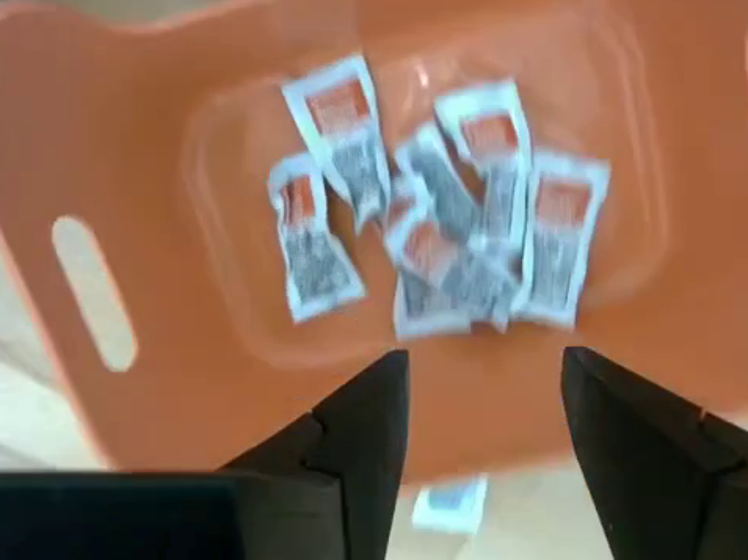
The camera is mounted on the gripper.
When pixel columns are numbered from the left, which object has the smaller column index, the paper packet at x=570, y=178 or the thin white packet at x=323, y=276? Return JSON. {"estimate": "the thin white packet"}
If the paper packet at x=570, y=178 had to be moved to sit on the centre marker, should it go left or right? Return JSON. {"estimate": "left"}
Would it be wrong to say the part of the orange tray at x=124, y=126 is in the left half of the picture? Return JSON. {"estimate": "no"}
If the picture were mirrored top-to-bottom, would the paper packet at x=570, y=178 then sit nearer the bottom edge than the thin white packet at x=323, y=276? Return JSON. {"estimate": "yes"}
If I nudge the thin white packet at x=323, y=276 horizontally to decrease its separation from the gripper, does it move right or left? Return JSON. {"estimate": "right"}
